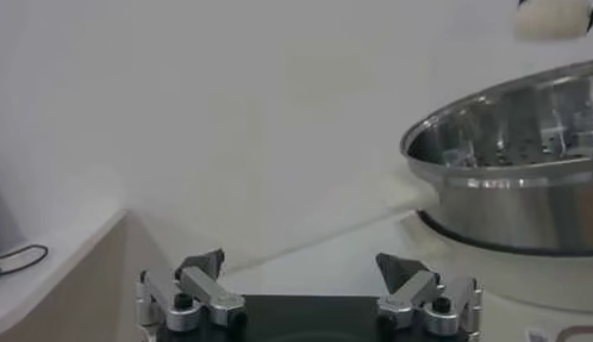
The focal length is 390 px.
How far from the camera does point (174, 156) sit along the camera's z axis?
28.51 inches

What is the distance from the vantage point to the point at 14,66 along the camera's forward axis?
2.209 feet

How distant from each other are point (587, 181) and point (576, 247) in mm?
53

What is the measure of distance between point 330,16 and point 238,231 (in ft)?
1.418

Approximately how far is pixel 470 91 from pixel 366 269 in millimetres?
371

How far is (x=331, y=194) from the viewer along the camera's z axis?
0.754m

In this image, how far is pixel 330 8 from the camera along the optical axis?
0.668 metres

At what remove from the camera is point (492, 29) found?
0.680 metres

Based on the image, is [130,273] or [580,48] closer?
[580,48]

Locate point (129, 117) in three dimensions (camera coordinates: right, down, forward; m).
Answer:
(-0.305, -0.098, 0.703)

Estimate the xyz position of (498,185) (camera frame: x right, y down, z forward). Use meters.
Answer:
(0.151, 0.011, 0.296)

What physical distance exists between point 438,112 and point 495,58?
0.958 ft

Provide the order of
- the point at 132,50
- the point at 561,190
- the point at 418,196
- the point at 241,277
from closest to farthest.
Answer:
1. the point at 561,190
2. the point at 418,196
3. the point at 132,50
4. the point at 241,277

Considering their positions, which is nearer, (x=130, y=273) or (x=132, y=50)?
(x=132, y=50)

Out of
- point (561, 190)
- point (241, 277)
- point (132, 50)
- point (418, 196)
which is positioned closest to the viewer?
point (561, 190)

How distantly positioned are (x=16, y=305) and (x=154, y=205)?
1.064 feet

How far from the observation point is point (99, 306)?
0.802m

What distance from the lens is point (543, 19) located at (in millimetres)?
398

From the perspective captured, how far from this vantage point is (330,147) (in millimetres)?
731

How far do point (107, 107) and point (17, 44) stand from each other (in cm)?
18.5

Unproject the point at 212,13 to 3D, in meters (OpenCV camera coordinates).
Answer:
(-0.145, -0.271, 0.664)

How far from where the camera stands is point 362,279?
0.611 m

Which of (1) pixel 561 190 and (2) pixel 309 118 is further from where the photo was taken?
(2) pixel 309 118
